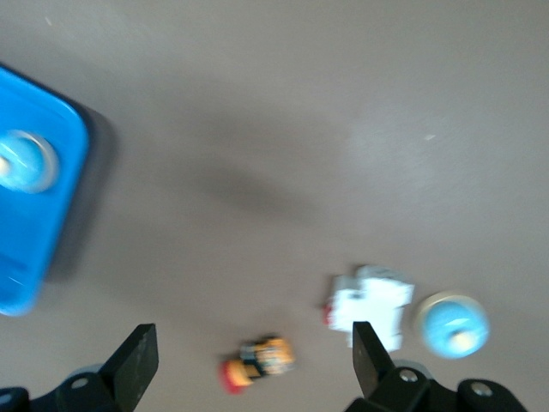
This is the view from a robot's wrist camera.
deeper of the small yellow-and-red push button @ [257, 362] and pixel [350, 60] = small yellow-and-red push button @ [257, 362]
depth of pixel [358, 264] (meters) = 0.358
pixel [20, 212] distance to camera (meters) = 0.388
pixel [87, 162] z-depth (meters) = 0.368
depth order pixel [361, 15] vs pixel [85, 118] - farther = pixel [85, 118]
